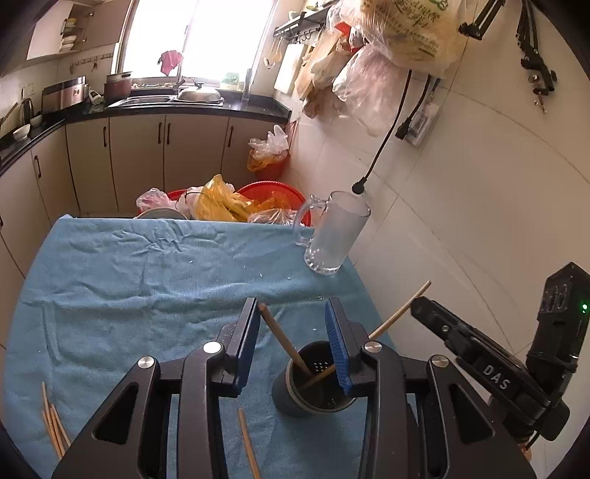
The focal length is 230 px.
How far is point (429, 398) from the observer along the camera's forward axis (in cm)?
5.4

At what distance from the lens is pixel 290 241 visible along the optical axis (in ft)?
1.61

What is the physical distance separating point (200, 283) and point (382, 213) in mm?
464

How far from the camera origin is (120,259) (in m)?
0.32

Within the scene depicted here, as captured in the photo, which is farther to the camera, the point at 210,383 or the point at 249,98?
the point at 249,98

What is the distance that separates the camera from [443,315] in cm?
13.7

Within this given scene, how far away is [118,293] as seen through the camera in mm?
275

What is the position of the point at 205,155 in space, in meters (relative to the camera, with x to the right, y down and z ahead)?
(-0.512, -0.528, 1.190)

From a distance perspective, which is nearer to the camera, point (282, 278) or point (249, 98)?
point (282, 278)

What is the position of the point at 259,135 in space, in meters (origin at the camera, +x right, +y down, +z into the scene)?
(-0.198, -0.643, 1.199)

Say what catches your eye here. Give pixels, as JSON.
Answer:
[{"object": "empty glass mug", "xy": [336, 232]}, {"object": "dark perforated holder", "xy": [313, 383]}]

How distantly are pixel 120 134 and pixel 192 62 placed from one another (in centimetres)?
81.0

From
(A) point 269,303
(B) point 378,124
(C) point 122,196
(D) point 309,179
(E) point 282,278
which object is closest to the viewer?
(A) point 269,303

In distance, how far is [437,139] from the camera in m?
0.38

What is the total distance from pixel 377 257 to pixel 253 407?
47.7 centimetres

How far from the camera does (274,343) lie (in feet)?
1.02

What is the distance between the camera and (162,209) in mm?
678

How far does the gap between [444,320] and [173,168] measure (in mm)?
1432
